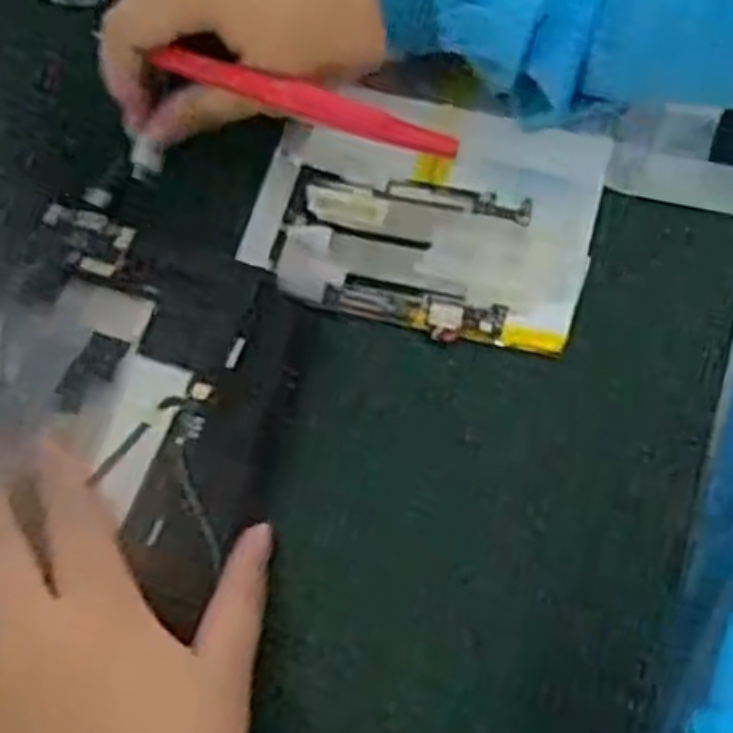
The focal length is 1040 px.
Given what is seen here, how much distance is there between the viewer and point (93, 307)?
37.2cm

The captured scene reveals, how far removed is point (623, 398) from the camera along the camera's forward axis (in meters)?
0.36

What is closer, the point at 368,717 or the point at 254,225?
the point at 368,717

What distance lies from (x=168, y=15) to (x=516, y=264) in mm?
157

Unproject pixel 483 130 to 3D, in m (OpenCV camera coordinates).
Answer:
(0.045, -0.092, 0.397)

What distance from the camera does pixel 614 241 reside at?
0.38 meters

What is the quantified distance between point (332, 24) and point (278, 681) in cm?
23.2

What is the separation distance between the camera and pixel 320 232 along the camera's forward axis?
0.39 meters

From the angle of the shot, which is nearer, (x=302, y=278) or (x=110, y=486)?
(x=110, y=486)

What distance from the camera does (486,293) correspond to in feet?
1.22

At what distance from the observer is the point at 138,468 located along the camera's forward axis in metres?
0.34

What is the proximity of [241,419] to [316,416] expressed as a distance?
0.03 meters

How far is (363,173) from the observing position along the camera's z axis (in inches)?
15.76

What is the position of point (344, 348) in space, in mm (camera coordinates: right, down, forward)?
(-8, -6, 368)

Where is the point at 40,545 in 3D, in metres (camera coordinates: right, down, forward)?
(-0.101, 0.055, 0.327)

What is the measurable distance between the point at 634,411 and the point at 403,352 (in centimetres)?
8.3

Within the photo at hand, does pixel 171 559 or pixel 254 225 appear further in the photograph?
pixel 254 225

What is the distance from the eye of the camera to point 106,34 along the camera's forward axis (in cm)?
38.1

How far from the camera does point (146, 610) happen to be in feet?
1.04

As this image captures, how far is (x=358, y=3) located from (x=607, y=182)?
0.373 ft

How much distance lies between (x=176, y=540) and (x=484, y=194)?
0.553ft
